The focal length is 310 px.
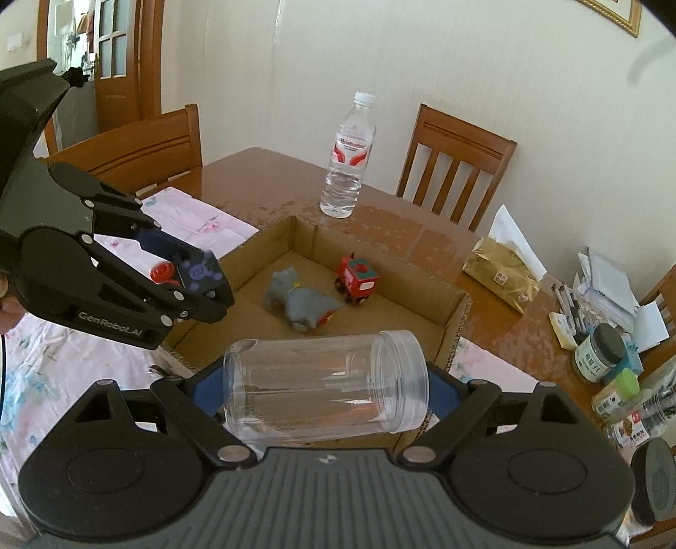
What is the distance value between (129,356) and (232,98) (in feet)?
5.106

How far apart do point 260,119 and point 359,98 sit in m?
1.185

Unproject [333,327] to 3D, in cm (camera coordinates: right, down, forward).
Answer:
(0.6, 4.2, 35.7)

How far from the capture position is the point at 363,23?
0.893 metres

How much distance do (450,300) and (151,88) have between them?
2079mm

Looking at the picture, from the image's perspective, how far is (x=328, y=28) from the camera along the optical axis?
37.78 inches

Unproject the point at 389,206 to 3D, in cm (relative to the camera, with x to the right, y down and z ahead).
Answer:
(12.2, -16.6, 60.5)

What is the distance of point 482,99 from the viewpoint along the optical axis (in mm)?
884

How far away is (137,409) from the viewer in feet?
0.248

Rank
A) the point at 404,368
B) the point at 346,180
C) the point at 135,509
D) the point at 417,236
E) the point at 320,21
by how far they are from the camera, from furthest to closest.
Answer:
1. the point at 320,21
2. the point at 417,236
3. the point at 346,180
4. the point at 404,368
5. the point at 135,509

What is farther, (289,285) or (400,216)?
(400,216)

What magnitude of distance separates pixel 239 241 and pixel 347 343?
1.165 ft

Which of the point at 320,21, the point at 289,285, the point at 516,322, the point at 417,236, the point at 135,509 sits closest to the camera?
the point at 135,509

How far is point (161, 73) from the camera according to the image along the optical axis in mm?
1418

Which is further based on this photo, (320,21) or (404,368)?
(320,21)

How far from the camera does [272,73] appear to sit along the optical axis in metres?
1.196

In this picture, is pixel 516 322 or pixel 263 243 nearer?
pixel 263 243

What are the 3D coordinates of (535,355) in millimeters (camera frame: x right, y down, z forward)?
(306, 97, 385)

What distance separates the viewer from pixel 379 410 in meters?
0.118

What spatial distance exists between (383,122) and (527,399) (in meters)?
1.277

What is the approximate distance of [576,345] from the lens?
1.296 ft

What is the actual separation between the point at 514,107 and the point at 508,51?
21.9 centimetres

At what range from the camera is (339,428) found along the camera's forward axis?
115mm
